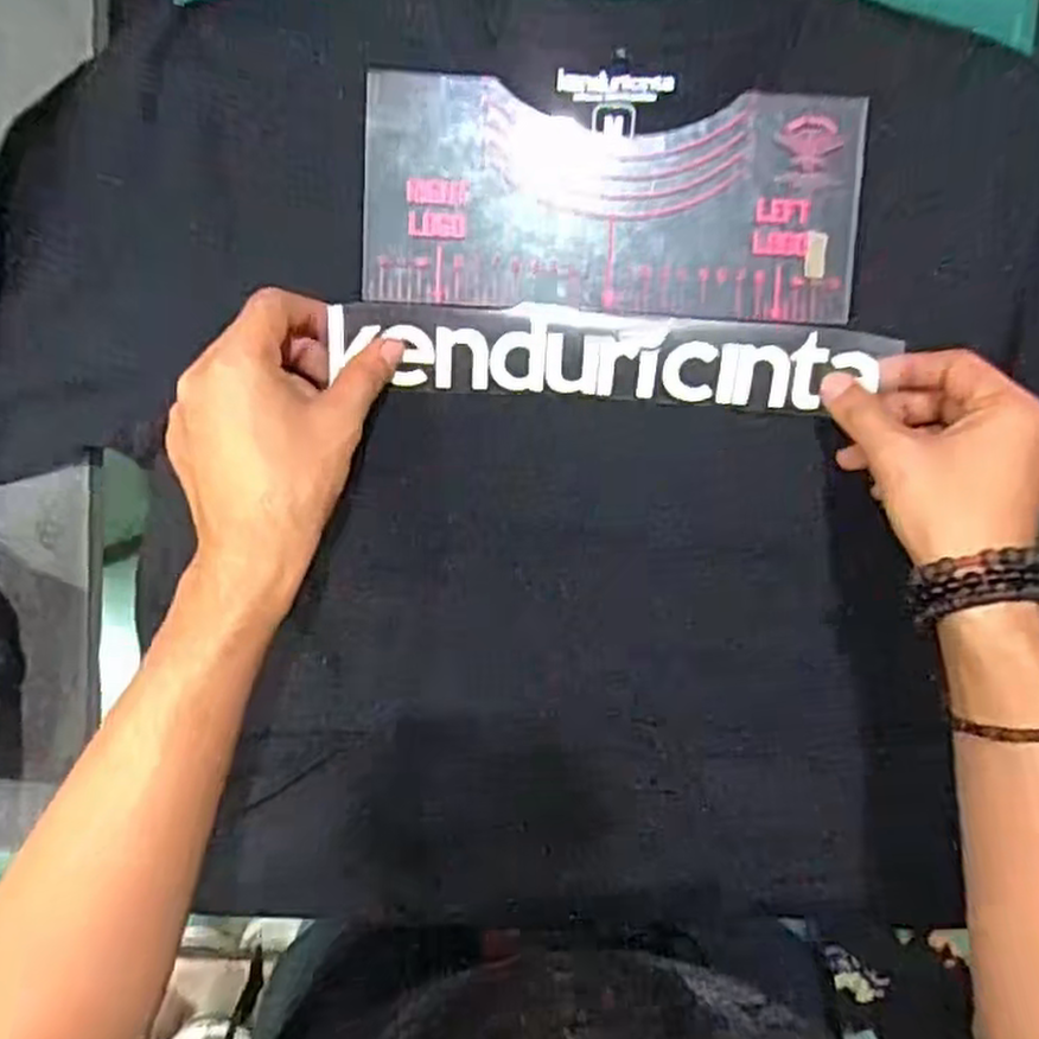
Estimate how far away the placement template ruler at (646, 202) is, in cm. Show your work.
Edge pixels: (366, 183), (860, 208)
Actual size ≈ 26.0 cm
Apparent size = √((860 − 366)² + (208 − 183)²) = 495 px
Focal length ≈ 880 px
Distance from the camera = focal length × actual size ÷ apparent size = 880 × 26.0 ÷ 495 = 46.2 cm
